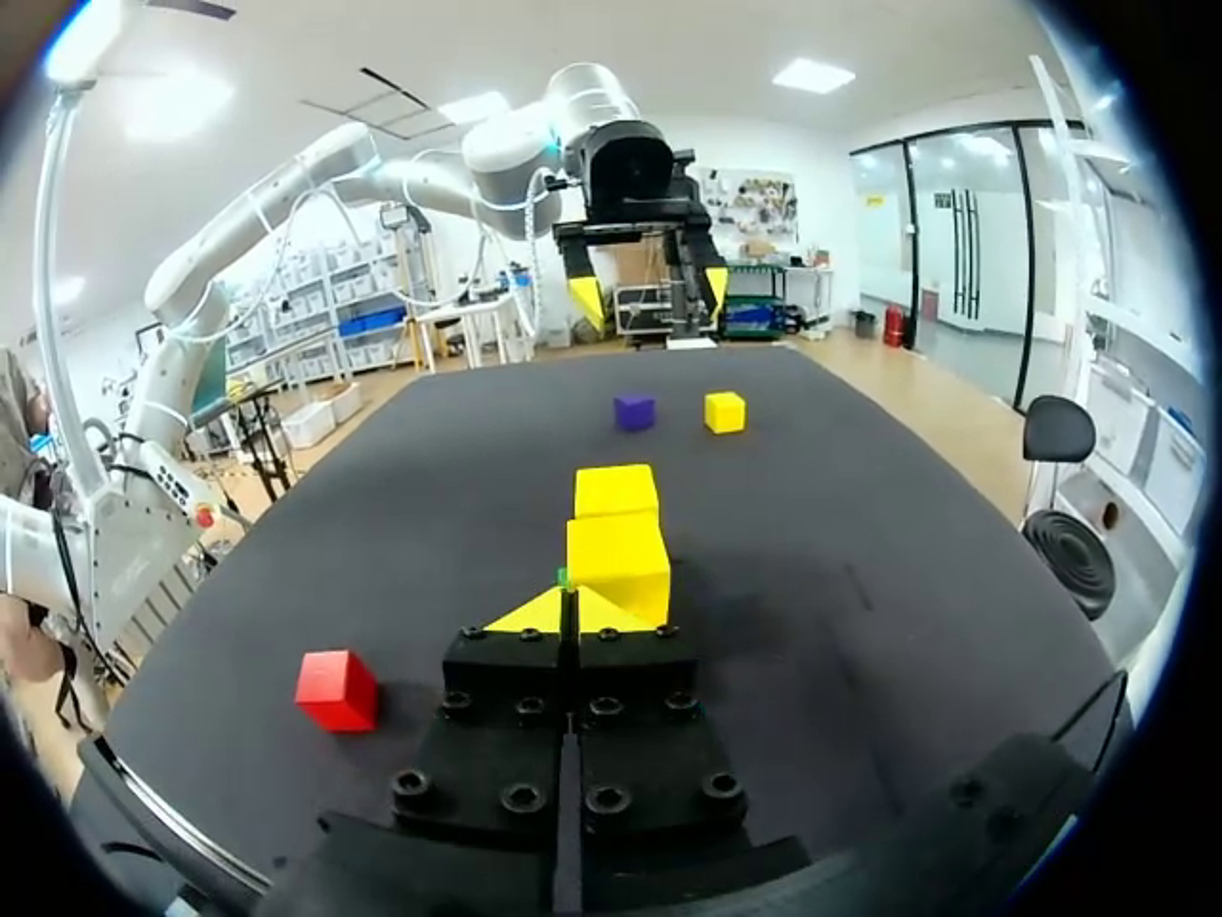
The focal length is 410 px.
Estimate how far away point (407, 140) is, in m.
3.095
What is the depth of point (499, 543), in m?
0.262
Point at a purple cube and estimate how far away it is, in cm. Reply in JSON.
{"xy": [634, 409], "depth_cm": 39.1}
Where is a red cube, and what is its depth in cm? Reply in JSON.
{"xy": [337, 688], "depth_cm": 12.7}
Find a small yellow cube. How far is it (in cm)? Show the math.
Pixel: (617, 553)
Edge pixels: (568, 570), (669, 570)
Span in the image = 669 - 568 = 101 px
Actual span ≈ 3.0 cm
Depth = focal length * actual span / span in the image = 410 * 3.0 / 101 = 12.2 cm
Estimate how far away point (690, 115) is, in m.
3.178
